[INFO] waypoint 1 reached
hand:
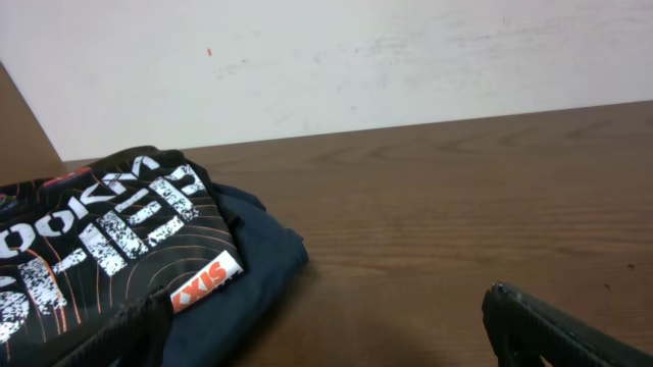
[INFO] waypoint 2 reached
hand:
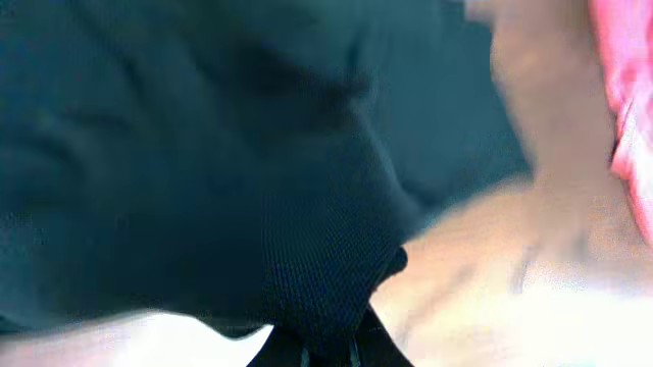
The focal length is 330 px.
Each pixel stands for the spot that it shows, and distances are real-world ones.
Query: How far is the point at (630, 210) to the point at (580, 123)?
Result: Approx. 120 millimetres
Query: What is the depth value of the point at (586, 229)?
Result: Approx. 363 millimetres
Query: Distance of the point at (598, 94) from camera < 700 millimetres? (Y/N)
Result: Y
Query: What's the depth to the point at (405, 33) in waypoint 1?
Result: Approx. 523 millimetres
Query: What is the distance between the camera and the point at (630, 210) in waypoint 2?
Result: Approx. 388 millimetres
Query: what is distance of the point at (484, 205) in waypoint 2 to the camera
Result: Approx. 326 millimetres
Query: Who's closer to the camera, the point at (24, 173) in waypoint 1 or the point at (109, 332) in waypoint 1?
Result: The point at (109, 332) in waypoint 1
